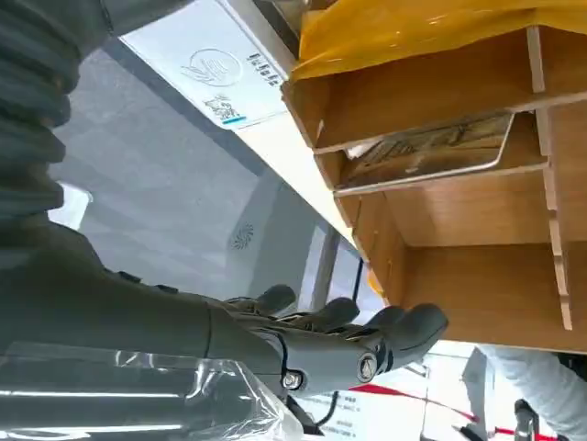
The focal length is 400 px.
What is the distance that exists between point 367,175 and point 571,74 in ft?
0.250

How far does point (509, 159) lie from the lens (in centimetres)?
15.0

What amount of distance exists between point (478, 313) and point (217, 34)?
208mm

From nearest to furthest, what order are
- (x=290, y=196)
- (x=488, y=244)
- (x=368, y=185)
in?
(x=368, y=185) < (x=488, y=244) < (x=290, y=196)

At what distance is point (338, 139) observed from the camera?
180 mm

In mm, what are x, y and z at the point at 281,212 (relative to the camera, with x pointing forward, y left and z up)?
(1243, 36, 24)

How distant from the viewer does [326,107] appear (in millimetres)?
197

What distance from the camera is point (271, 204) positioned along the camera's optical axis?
1.229 m

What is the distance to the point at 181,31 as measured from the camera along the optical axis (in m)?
0.209

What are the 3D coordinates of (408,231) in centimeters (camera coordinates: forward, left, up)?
(25.7, -7.6, -0.8)

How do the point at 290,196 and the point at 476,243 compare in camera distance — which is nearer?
the point at 476,243

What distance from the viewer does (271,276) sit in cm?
119.5

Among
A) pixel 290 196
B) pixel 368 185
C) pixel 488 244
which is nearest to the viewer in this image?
pixel 368 185

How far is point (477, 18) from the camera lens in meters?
0.128

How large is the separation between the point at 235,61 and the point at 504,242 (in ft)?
0.615

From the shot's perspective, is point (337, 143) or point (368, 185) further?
point (337, 143)

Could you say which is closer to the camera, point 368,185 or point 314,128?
point 368,185

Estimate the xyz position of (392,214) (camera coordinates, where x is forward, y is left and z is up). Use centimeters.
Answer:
(25.1, -6.4, 0.4)

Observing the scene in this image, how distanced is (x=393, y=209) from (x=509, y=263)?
75 millimetres

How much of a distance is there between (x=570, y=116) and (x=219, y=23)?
0.556 feet

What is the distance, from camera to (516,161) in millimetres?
148

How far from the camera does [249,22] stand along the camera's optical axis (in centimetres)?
19.6

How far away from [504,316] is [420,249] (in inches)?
2.68
